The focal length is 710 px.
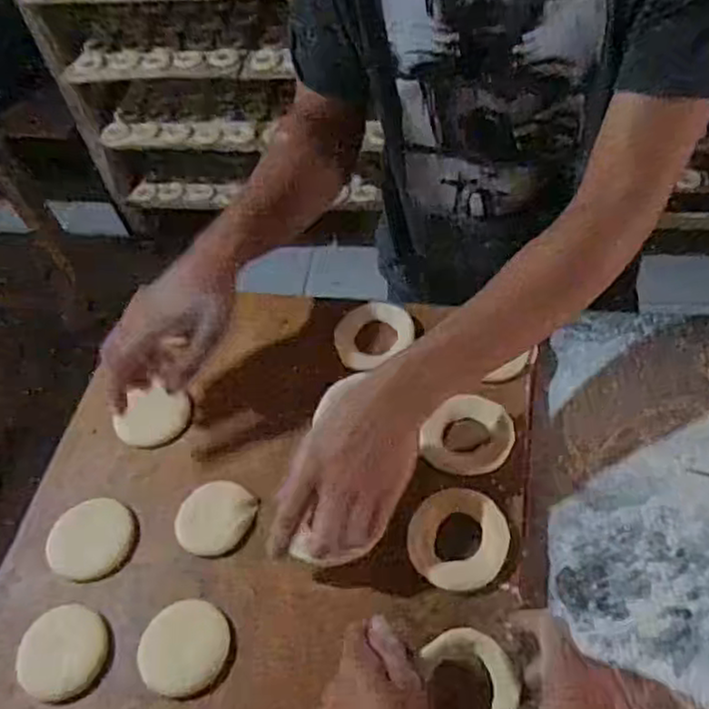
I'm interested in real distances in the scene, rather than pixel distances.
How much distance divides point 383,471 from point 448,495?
7.4 cm

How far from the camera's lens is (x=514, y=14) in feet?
1.866

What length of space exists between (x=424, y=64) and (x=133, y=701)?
1.873ft

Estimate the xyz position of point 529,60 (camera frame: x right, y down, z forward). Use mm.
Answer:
(147, -247, 586)

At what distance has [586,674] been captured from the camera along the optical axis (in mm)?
397

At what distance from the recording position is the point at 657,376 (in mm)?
641

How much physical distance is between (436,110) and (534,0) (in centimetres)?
13.5

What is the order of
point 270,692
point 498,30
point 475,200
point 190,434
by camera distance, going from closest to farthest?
point 270,692 → point 498,30 → point 190,434 → point 475,200

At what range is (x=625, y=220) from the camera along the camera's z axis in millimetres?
569

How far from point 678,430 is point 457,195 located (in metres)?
0.312

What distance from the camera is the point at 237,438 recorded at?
64.6 centimetres

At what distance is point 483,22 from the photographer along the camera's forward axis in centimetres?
58.4

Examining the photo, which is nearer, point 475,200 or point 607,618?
point 607,618

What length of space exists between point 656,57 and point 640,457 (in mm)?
326

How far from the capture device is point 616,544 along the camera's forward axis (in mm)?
563

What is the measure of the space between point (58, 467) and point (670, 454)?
543mm

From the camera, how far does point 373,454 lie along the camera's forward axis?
523 millimetres

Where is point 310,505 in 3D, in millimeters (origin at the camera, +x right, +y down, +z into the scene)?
(-32, 111, 519)

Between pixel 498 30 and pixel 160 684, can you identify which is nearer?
pixel 160 684

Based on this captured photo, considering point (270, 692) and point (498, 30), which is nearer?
point (270, 692)

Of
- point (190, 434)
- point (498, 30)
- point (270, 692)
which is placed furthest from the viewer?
point (190, 434)

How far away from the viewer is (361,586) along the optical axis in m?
0.551

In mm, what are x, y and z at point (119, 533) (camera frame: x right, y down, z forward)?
(-195, 149, 598)
